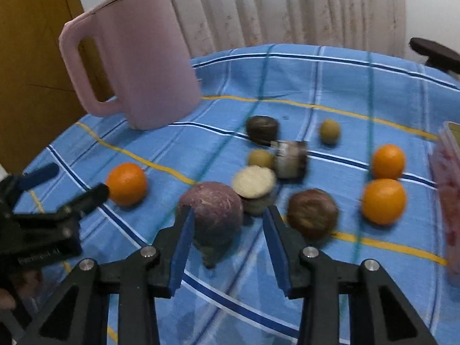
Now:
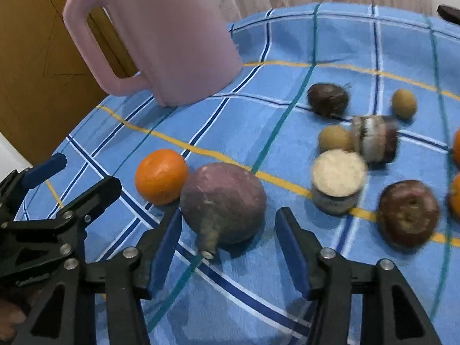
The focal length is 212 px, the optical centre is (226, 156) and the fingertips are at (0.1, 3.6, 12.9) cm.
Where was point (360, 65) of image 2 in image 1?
[300, 99]
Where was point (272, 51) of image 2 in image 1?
[229, 86]
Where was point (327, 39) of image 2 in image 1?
[274, 77]
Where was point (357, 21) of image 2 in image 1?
[303, 60]
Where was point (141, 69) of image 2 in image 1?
[118, 95]
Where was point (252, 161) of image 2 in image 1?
[196, 175]
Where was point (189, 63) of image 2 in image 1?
[156, 94]
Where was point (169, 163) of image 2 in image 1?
[132, 174]
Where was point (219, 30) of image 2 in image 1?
[185, 66]
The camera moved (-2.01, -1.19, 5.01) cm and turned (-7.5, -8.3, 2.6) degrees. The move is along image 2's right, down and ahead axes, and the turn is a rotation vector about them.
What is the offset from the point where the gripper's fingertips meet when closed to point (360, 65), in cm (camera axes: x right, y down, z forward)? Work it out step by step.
In image 1: (300, 99)
Lens distortion: too large to triangulate
Estimated depth ≈ 18.5 cm
Right of the camera ≈ 14.8 cm
Down from the camera ≈ -10.1 cm
Offset = (right, down, depth) − fingertips = (14.8, -10.1, 18.5) − (0.1, 3.6, 12.9) = (14.7, -13.7, 5.6) cm
Between the fingers? no
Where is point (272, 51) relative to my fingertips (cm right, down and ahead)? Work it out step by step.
In image 1: (229, 86)
Lens distortion: too large to triangulate
Estimated depth ≈ 26.6 cm
Right of the camera ≈ 6.4 cm
Down from the camera ≈ -14.6 cm
Offset = (right, down, depth) − fingertips = (6.4, -14.6, 26.6) − (0.1, 3.6, 12.9) = (6.3, -18.2, 13.7) cm
Between the fingers? no
